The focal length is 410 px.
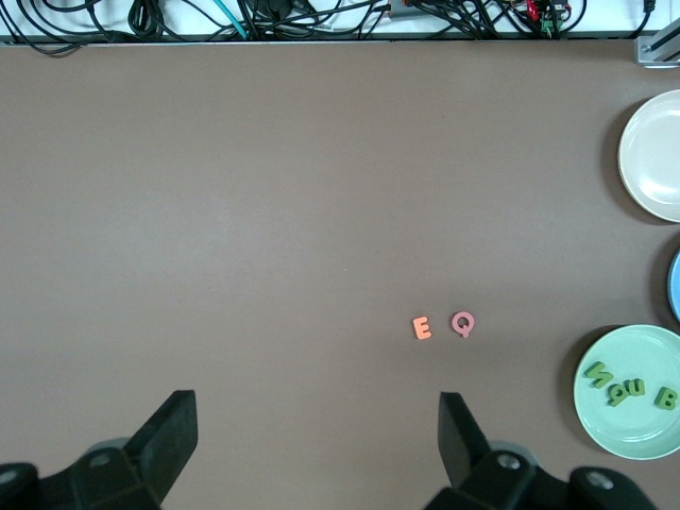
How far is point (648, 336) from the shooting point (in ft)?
2.02

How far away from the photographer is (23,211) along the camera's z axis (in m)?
0.62

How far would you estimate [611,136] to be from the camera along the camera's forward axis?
63.3cm

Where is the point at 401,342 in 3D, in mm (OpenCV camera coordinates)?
(88, 126, 627)

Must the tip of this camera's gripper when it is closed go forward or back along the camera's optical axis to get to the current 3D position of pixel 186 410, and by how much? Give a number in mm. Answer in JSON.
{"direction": "back", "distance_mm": 22}

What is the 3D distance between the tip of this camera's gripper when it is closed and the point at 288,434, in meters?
0.51

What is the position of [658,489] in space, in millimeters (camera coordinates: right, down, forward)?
(481, 351, 627)

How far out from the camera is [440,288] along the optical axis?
62.8 centimetres

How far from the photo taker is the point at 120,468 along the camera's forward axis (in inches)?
3.98

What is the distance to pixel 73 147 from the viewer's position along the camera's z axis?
62.7 centimetres

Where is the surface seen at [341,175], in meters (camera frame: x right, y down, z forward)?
(-0.003, -0.128, 0.629)

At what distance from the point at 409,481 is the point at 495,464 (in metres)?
0.60

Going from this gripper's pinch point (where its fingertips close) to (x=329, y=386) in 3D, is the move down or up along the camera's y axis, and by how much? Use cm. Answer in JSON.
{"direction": "down", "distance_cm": 13.0}

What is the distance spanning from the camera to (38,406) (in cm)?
62.2

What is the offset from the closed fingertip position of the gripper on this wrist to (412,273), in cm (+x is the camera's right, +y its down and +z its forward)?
(11.6, -4.1, 46.4)

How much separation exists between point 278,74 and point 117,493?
640mm

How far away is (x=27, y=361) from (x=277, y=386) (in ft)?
1.26

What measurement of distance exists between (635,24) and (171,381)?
2.968 feet

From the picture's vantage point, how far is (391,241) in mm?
629

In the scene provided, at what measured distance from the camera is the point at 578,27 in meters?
0.64

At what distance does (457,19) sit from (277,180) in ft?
1.20

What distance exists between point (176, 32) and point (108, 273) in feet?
1.27
